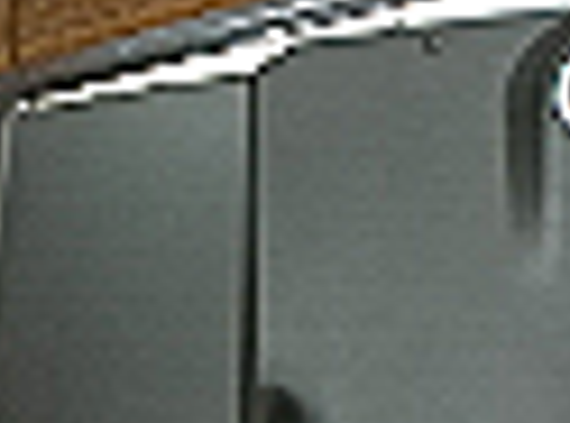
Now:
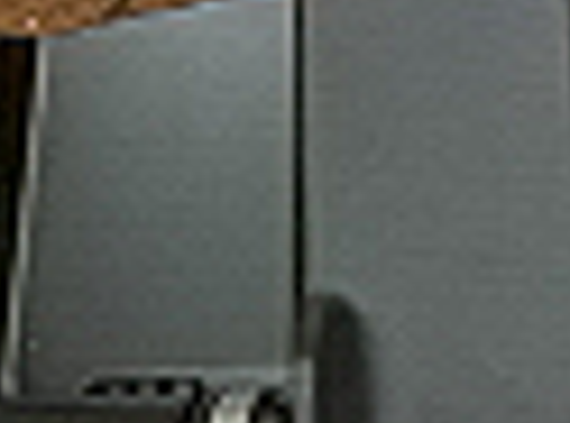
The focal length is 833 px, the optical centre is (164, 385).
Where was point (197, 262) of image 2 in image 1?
[152, 345]
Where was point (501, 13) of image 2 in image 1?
[444, 123]
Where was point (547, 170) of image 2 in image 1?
[485, 275]
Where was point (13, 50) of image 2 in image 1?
out of view
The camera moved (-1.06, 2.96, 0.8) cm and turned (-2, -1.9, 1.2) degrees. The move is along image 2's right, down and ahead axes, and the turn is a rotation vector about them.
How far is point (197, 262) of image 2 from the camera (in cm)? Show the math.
Match in image 1: (152, 345)
Lens distortion: small
Corrected for the turn = (152, 345) rotated by (2, 1.9, -1.2) degrees = (178, 316)
Shift in y = 316 - 262 = 54 px
Pixels from centre = 316 - 385 = -69 px
Depth = (focal length * move down - pixels from centre * move ahead) / shift = (833 * 2.96 - (-69) * 0.8) / 54 = (2465.68 - (-55.2)) / 54 = 2520.88 / 54 = 46.7 cm
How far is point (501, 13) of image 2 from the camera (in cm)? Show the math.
Match in image 1: (444, 123)
Lens distortion: small
Corrected for the turn = (444, 123) rotated by (2, 1.9, -1.2) degrees = (473, 81)
Shift in y = 81 - 13 = 68 px
Pixels from centre = 81 - 385 = -304 px
Depth = (focal length * move down - pixels from centre * move ahead) / shift = (833 * 2.96 - (-304) * 0.8) / 68 = (2465.68 - (-243.2)) / 68 = 2708.88 / 68 = 39.8 cm
